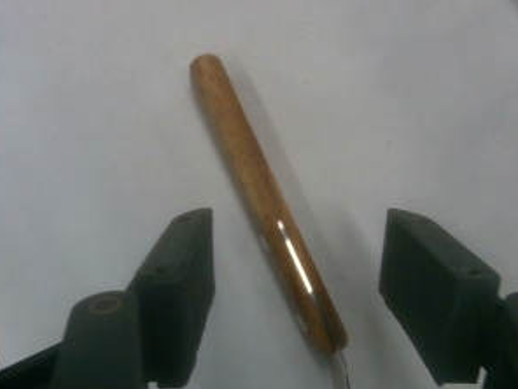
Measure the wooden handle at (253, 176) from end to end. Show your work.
True size ≈ 9.7 cm
Opposite edges: (199, 59), (335, 351)
Apparent size = √((335 - 199)² + (351 - 59)²) = 322 px
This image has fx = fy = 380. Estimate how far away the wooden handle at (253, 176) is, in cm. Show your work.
Depth = focal length · true size / apparent size = 380 · 9.7 / 322 = 11.4 cm
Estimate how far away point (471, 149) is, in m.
0.126
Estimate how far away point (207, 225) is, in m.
0.096
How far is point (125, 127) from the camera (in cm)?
13.6
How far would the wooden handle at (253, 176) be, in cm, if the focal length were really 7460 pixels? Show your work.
Depth = focal length · true size / apparent size = 7460 · 9.7 / 322 = 224.7 cm
